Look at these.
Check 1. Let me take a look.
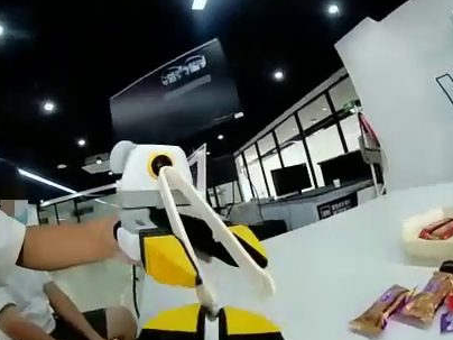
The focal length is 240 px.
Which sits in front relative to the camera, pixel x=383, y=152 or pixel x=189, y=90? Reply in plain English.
pixel x=189, y=90
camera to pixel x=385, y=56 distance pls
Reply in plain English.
6.6 ft, roughly.
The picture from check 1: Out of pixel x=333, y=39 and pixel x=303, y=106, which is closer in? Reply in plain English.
Pixel x=333, y=39.
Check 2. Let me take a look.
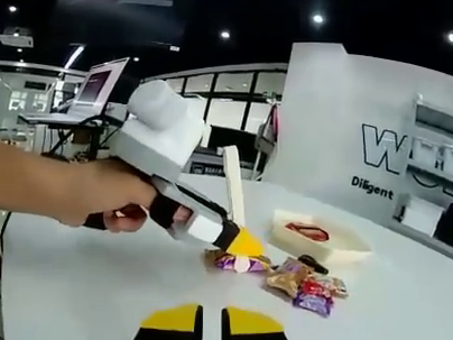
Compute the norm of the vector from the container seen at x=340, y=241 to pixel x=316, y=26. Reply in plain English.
approx 9.8 ft
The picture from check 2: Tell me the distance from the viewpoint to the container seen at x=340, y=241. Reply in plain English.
The container seen at x=340, y=241 sits about 1.4 ft away.
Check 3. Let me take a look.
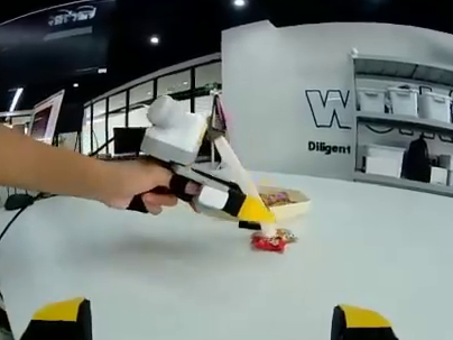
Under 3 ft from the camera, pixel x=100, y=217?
Yep
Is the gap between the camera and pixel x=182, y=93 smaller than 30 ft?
Yep
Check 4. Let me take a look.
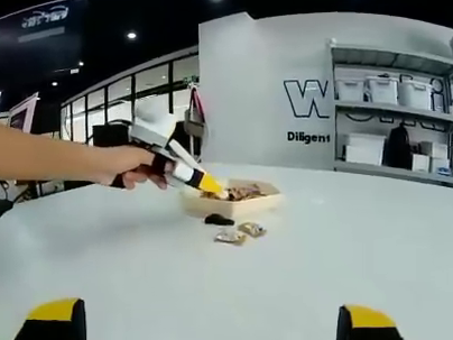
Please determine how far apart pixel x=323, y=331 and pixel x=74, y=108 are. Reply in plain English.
Somewhere around 20.5 ft.
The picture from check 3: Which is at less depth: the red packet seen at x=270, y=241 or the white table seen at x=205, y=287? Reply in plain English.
The white table is closest.
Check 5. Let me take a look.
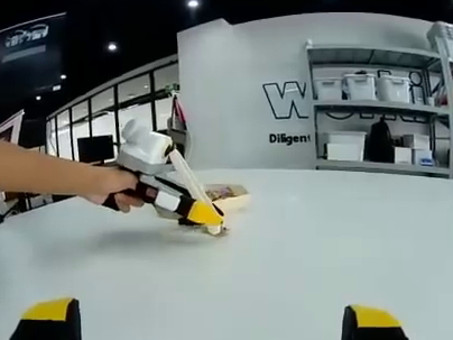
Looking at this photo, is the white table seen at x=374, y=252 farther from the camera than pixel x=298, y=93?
Nope
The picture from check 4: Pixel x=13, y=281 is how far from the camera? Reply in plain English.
It's about 0.5 ft away.
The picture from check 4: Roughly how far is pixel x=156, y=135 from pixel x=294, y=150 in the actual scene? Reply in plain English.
Looks like 8.2 ft.
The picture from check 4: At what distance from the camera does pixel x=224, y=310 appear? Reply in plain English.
About 0.6 ft.
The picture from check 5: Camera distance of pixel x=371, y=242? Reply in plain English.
Roughly 0.9 ft.
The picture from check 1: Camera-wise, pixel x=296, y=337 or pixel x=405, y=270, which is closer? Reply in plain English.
Pixel x=296, y=337 is closer to the camera.
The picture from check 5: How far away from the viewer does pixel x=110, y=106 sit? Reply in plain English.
Depth: 13.4 ft.
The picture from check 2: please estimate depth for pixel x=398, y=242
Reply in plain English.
Maybe 2.1 ft.
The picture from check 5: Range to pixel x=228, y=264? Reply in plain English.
I'd say 0.9 ft.
